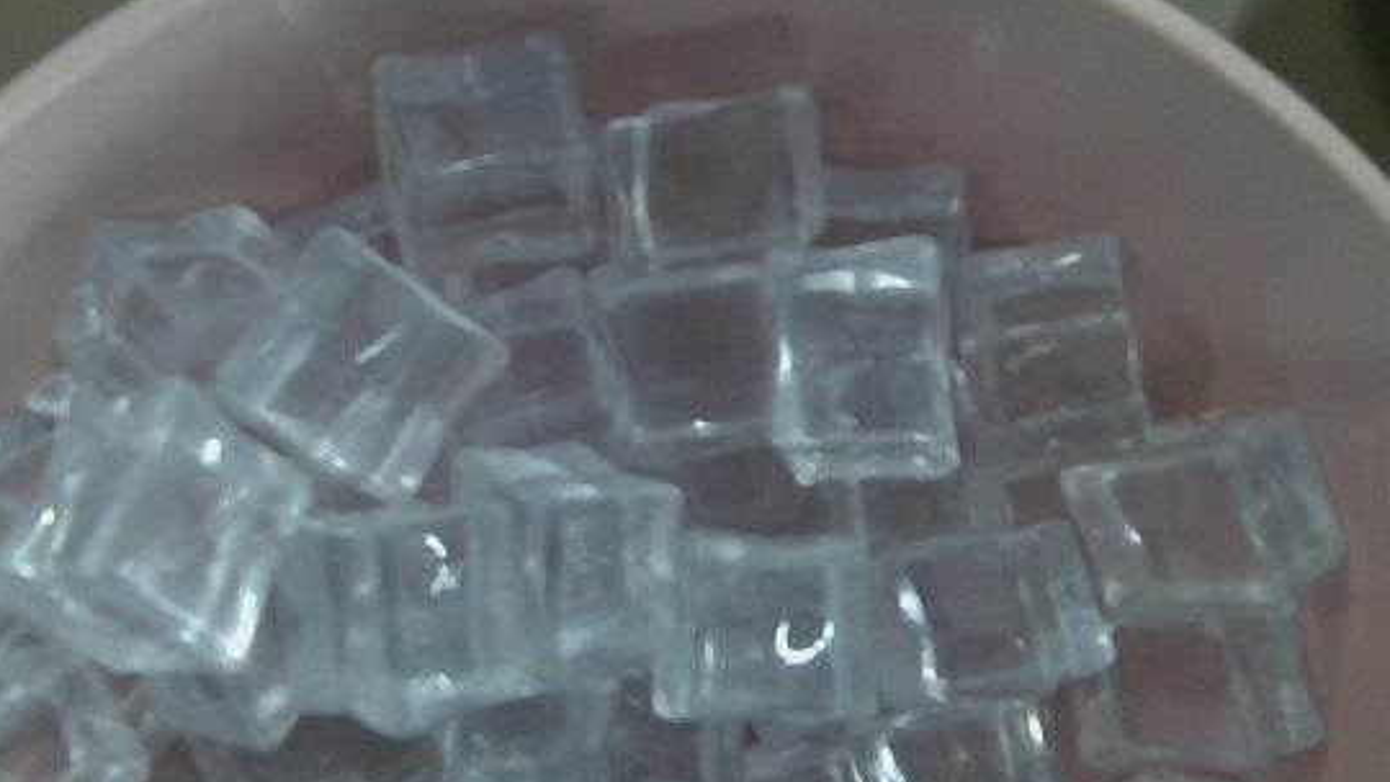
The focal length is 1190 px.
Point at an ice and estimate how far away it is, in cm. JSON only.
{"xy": [364, 369], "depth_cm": 14.2}
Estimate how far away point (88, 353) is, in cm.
14.1
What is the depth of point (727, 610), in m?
0.15
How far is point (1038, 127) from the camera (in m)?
0.14
